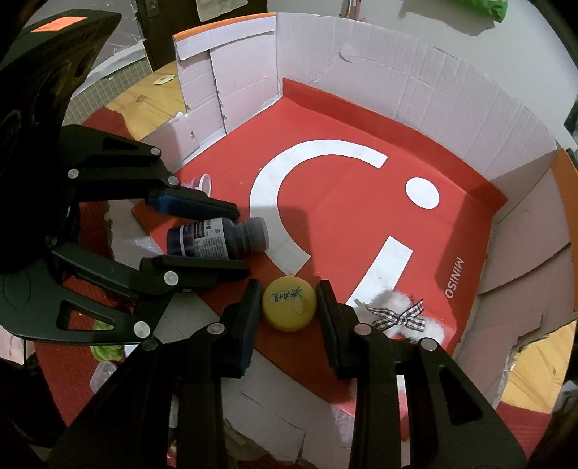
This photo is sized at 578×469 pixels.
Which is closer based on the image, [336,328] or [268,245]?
[336,328]

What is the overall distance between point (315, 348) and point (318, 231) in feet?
0.23

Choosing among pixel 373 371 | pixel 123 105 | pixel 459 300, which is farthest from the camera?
pixel 123 105

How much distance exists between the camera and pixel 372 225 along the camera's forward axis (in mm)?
140

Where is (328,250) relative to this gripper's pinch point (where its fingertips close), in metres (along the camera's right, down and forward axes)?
(0.023, -0.029, 0.002)

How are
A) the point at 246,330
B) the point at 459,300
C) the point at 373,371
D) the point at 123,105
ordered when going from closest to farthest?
the point at 373,371 < the point at 246,330 < the point at 459,300 < the point at 123,105

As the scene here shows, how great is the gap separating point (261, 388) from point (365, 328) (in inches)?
2.50

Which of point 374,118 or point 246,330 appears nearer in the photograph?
point 246,330

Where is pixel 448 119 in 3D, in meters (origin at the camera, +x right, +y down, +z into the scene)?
(0.131, -0.096, 0.128)

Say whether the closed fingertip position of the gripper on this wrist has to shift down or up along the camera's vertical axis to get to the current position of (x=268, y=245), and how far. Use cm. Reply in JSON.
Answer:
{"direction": "up", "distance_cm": 3.2}

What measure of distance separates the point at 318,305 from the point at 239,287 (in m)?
0.05

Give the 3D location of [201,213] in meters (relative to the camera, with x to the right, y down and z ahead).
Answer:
(-0.049, -0.014, 0.122)

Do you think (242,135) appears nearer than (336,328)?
No

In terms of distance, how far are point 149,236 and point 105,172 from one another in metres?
0.07

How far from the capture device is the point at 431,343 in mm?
63

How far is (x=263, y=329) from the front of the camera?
0.11 m

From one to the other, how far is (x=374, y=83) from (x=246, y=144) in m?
0.12

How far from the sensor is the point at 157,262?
0.308 ft

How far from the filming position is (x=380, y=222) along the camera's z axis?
0.14 meters

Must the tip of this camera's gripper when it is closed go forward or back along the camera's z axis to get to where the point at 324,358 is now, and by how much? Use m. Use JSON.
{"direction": "back", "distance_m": 0.027}

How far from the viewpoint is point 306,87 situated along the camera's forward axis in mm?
173

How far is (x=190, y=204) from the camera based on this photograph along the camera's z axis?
0.377 feet

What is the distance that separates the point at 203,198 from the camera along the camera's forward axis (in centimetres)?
12.0

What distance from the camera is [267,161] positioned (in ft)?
0.54

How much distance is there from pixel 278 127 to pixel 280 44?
0.275 feet

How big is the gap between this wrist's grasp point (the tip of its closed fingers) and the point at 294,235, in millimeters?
38

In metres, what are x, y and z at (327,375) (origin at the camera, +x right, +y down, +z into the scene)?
(0.020, 0.071, 0.098)
